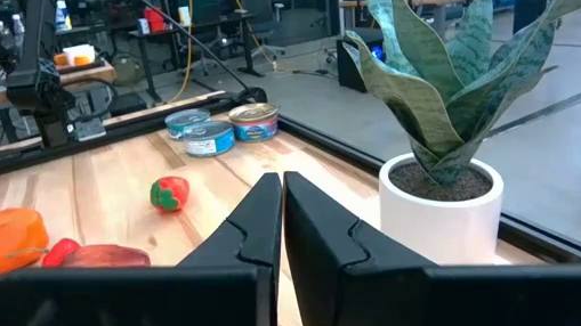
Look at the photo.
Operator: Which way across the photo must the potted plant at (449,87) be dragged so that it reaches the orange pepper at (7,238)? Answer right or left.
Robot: left
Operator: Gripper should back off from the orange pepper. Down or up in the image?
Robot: up
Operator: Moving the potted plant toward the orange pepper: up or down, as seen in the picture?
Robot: down
